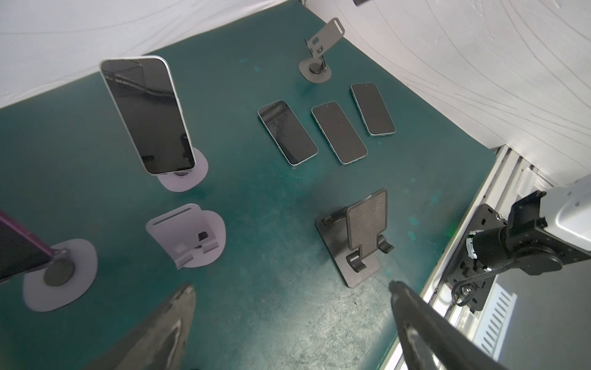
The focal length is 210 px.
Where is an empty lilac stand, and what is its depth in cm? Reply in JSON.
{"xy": [189, 235], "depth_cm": 25.8}
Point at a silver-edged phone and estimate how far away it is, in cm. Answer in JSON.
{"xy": [146, 115], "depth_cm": 26.5}
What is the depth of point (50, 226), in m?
0.30
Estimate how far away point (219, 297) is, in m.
0.30
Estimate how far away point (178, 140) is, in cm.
29.1
